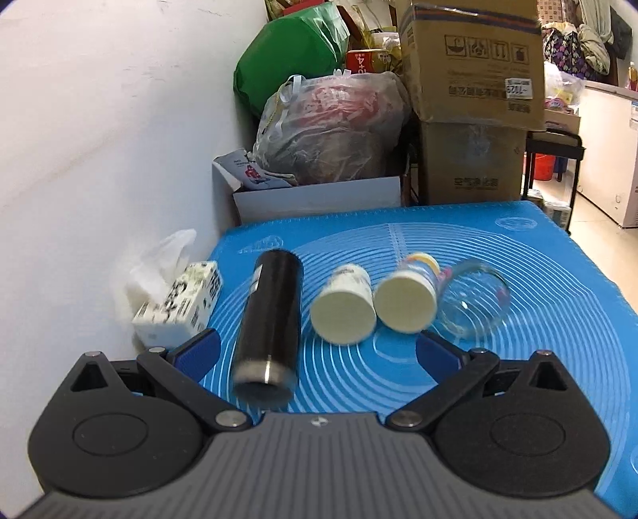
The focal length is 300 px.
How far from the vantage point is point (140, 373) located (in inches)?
3.19

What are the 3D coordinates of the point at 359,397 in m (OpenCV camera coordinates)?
(0.036, 0.132, 0.265)

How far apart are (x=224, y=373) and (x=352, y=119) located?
1.763 feet

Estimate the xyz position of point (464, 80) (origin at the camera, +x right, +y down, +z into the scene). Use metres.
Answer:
(0.253, -0.319, 0.415)

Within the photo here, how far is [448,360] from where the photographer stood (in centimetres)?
10.5

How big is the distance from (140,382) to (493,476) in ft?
0.339

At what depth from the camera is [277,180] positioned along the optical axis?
1.932 ft

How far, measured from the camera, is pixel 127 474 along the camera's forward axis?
0.036 metres

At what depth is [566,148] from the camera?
1.706 ft

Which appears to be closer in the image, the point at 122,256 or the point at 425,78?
the point at 122,256

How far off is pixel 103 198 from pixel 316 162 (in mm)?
429

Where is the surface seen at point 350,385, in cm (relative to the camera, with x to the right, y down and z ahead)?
(2.9, 12.4, 27.7)

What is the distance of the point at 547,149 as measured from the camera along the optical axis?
53.9 centimetres

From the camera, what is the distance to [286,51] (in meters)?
0.589

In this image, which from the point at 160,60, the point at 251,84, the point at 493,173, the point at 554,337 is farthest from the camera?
the point at 251,84

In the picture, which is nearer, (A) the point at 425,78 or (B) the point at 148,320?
(B) the point at 148,320

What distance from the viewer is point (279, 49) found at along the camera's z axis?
591mm

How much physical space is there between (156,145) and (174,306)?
0.876ft

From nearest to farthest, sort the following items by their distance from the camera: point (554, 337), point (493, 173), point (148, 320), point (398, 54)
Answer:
point (554, 337), point (148, 320), point (493, 173), point (398, 54)

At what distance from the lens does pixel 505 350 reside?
268 mm

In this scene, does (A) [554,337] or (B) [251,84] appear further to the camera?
(B) [251,84]

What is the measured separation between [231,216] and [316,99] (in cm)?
33.4

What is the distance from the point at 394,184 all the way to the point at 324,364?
1.305 ft
